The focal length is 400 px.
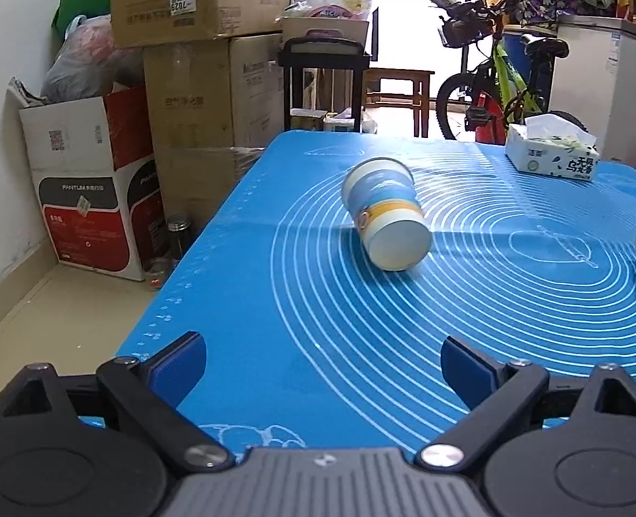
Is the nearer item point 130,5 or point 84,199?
point 130,5

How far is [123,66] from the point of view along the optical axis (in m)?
0.791

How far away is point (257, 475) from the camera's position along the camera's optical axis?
0.056 m

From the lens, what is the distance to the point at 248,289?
28.3 cm

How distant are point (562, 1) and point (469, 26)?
0.743m

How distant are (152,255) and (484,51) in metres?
1.318

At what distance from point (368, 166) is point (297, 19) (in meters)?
0.599

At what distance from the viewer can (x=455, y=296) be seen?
0.277 meters

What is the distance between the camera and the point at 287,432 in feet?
0.613

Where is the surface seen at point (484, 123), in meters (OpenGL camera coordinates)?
(0.542, 0.437, -1.179)

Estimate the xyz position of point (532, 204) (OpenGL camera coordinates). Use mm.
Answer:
(244, 60, -410)

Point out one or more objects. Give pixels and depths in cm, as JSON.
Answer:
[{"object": "white cabinet", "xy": [606, 69], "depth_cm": 106.4}, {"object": "blue mat", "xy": [488, 311], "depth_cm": 26.2}, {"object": "bicycle", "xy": [499, 75], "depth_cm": 118.3}, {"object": "tissue box", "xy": [552, 152], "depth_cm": 46.9}]

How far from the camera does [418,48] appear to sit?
8.428 ft

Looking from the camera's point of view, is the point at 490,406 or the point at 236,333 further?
the point at 236,333

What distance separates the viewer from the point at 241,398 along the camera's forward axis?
0.670 ft

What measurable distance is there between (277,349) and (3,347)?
0.942 metres

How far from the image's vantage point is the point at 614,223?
14.72 inches

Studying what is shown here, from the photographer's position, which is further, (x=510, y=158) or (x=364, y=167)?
(x=510, y=158)
